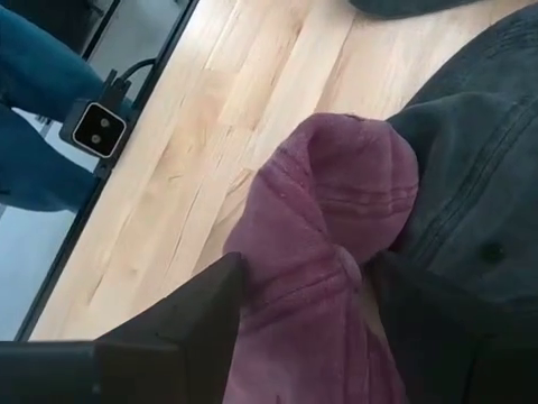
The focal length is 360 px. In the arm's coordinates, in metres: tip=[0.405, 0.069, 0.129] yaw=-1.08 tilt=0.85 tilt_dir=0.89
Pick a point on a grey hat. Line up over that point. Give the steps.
Grey hat: at (518, 125)
Where the gripper would land: (312, 266)
Offset right in the image ≈ 0.078 m
Offset up in the image ≈ 0.073 m
Image right, in the arm's axes = (cos(yaw), sin(yaw)) = (cos(-1.08), sin(-1.08)) = (0.471, -0.882)
Image up, in the arm's axes = (-sin(yaw), cos(yaw)) = (0.882, 0.471)
Move = offset right · image right + offset up · image up = 0.078 · (0.471, -0.882) + 0.073 · (0.882, 0.471) = (0.101, -0.034) m
Target = tip + move = (0.405, 0.069) + (0.101, -0.034) = (0.506, 0.035) m
Length of the move = √(0.101² + (-0.034)²) = 0.107 m
Lined up before the move (within 0.02 m)? 0.107 ≥ 0.02, so no
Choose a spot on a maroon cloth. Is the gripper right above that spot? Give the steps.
Maroon cloth: at (318, 366)
Where the gripper would land: (312, 266)
Offset right in the image ≈ -0.002 m
Offset up in the image ≈ -0.027 m
Image right, in the arm's axes = (cos(yaw), sin(yaw)) = (cos(-1.08), sin(-1.08)) = (0.471, -0.882)
Image up, in the arm's axes = (-sin(yaw), cos(yaw)) = (0.882, 0.471)
Move = offset right · image right + offset up · image up = -0.002 · (0.471, -0.882) + (-0.027) · (0.882, 0.471) = (-0.025, -0.011) m
Target = tip + move = (0.405, 0.069) + (-0.025, -0.011) = (0.380, 0.058) m
Length of the move = √((-0.025)² + (-0.011)²) = 0.027 m
Lined up (within 0.02 m)? 0.027 ≥ 0.02, so no
